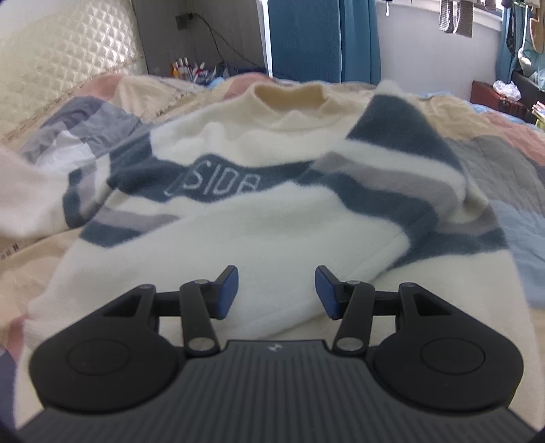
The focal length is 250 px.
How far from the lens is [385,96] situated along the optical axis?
29.5cm

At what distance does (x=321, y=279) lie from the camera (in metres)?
0.117

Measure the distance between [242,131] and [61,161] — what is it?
1.355ft

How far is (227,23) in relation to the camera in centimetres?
101.4

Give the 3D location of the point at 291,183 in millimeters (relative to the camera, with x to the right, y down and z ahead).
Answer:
(15, -29, 269)

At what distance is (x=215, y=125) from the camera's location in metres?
0.410

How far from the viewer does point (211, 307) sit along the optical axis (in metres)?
0.088

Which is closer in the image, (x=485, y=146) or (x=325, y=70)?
(x=485, y=146)

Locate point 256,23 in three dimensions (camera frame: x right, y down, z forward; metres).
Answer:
(-0.102, -0.929, 0.995)

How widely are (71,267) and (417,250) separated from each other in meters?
0.326

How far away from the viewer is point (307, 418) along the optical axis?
1.36 inches

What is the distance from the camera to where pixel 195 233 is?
22.6 centimetres

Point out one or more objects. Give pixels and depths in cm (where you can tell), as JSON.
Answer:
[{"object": "dark socket", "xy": [182, 21], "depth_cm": 99.6}, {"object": "bright daylit window strip", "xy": [481, 16]}, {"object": "bed", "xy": [494, 129]}]

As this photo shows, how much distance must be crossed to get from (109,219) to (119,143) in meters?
0.338

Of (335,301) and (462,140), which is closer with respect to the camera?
(335,301)

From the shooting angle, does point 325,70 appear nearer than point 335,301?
No

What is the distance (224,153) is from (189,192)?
0.302 feet

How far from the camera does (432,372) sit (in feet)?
0.134
